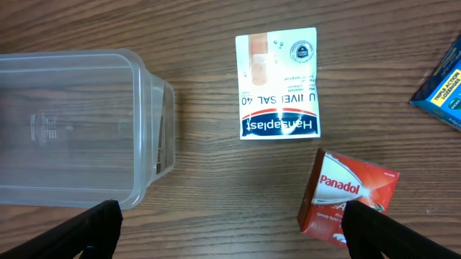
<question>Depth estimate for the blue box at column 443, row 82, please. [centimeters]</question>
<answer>About 21.0 cm.</answer>
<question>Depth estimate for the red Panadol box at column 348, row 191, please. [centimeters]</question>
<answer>About 22.7 cm.</answer>
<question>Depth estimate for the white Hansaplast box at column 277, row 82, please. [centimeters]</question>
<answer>About 22.9 cm.</answer>
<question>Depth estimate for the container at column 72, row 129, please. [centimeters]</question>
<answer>About 31.2 cm.</answer>
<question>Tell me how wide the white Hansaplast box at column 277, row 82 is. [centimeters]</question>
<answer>7.4 cm, roughly.</answer>
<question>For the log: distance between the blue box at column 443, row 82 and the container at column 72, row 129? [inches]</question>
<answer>Roughly 16.6 in in a straight line.</answer>
